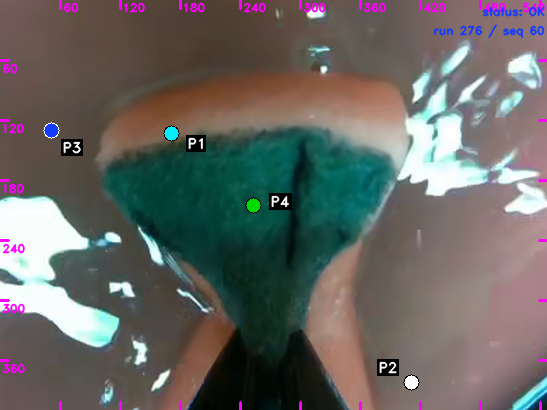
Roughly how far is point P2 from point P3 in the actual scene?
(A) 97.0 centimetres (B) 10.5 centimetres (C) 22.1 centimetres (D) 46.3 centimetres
(B)
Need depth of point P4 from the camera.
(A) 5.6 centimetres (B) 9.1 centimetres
(B)
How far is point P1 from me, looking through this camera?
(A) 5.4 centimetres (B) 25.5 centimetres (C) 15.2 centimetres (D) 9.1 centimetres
(D)
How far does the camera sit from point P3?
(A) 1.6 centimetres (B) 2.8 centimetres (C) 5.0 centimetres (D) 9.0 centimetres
(D)
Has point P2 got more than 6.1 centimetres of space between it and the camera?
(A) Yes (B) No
(A)
